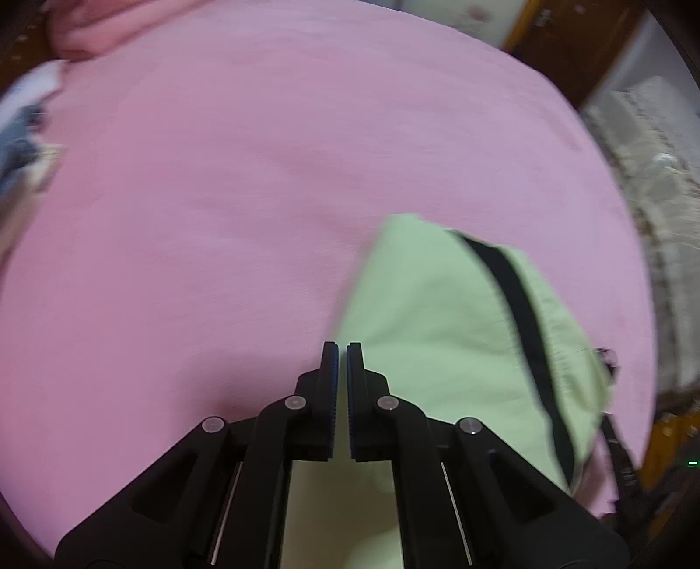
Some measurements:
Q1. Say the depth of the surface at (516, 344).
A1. I'd say 5.5 inches.

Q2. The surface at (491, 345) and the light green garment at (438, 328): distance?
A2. Just about 1.5 inches.

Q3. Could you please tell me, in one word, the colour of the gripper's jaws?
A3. Black

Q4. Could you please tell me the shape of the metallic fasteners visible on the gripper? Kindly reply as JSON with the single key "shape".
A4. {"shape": "round"}

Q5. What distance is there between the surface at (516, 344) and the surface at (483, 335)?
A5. Roughly 1.1 inches in a straight line.

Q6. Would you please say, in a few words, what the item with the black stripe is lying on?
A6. On the pink fabric surface

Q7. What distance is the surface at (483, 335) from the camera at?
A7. Roughly 5.3 inches from the viewpoint.

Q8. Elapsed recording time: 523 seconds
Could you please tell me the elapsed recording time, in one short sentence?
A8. The elapsed recording time is 523 seconds.

